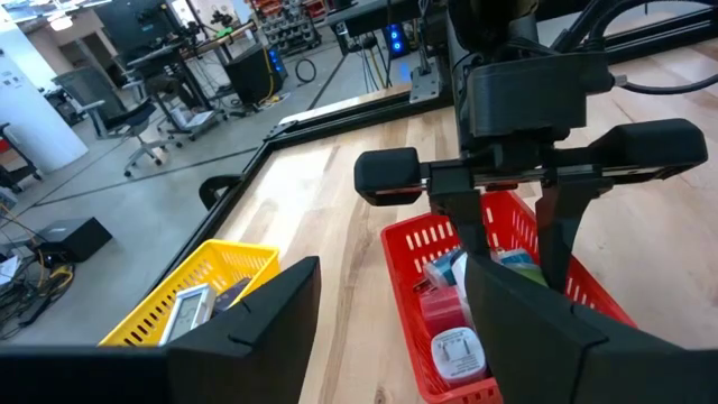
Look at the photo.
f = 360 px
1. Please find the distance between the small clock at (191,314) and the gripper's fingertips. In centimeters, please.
25.0 cm
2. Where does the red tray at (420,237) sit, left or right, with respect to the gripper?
right
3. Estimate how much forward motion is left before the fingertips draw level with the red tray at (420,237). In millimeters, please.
162 mm
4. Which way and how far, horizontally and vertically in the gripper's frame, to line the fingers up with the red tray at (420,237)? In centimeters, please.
right 3.4 cm and down 6.5 cm
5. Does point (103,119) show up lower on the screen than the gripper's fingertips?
no
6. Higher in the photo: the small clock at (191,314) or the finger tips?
the finger tips
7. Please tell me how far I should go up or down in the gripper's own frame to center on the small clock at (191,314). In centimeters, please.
down 13.0 cm
